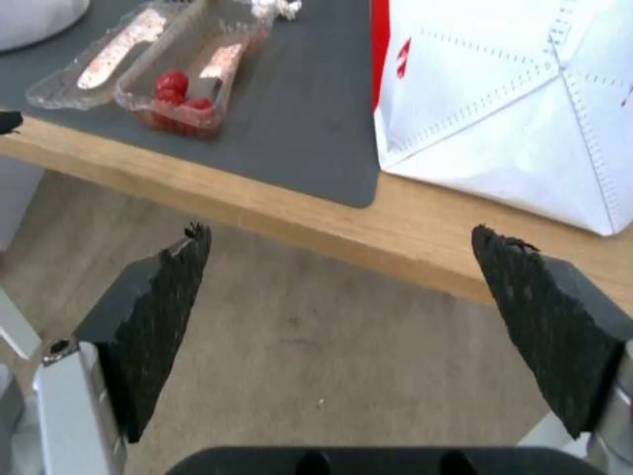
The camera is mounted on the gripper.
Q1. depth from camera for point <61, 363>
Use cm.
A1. Roughly 6.3 centimetres.

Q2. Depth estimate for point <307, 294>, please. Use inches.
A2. The camera is 44.7 inches from point <307, 294>.

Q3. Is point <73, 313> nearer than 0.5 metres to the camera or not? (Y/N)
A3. N

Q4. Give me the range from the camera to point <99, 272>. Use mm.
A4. Approximately 1115 millimetres.

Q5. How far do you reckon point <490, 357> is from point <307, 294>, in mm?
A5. Roughly 635 millimetres.

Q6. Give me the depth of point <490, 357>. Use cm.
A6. 105.9 centimetres.

